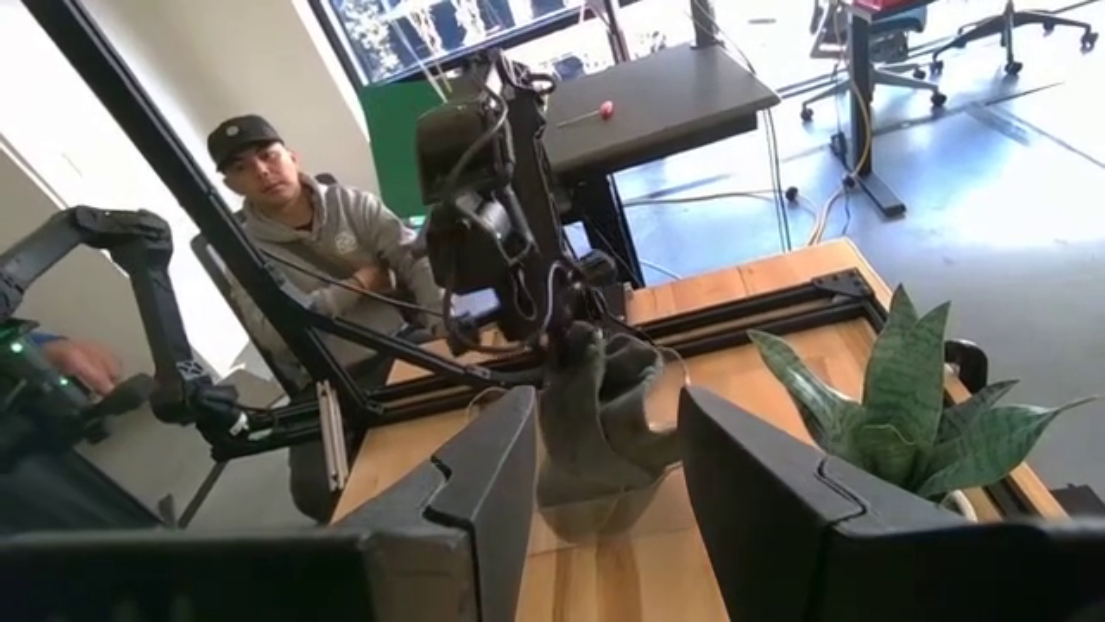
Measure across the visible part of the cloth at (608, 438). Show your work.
Actual size ≈ 14.7 cm
Edges: (608, 337), (608, 495)
Size in the image = 495 − 337 = 158 px
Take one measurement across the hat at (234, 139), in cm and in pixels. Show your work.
Actual size ≈ 16.8 cm
Edges: (210, 151), (267, 124)
Size in the image = √((267 − 210)² + (151 − 124)²) = 63 px
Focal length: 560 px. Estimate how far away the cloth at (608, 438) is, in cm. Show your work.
Depth = focal length × actual size / size in the image = 560 × 14.7 / 158 = 52.1 cm
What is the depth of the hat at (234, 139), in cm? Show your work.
Depth = focal length × actual size / size in the image = 560 × 16.8 / 63 = 149.3 cm
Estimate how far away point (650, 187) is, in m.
3.278
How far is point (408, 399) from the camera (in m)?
0.882
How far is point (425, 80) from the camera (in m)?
3.845
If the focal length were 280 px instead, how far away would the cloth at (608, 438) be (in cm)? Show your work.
Depth = focal length × actual size / size in the image = 280 × 14.7 / 158 = 26.1 cm
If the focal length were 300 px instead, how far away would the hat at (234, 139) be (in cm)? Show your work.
Depth = focal length × actual size / size in the image = 300 × 16.8 / 63 = 80.0 cm
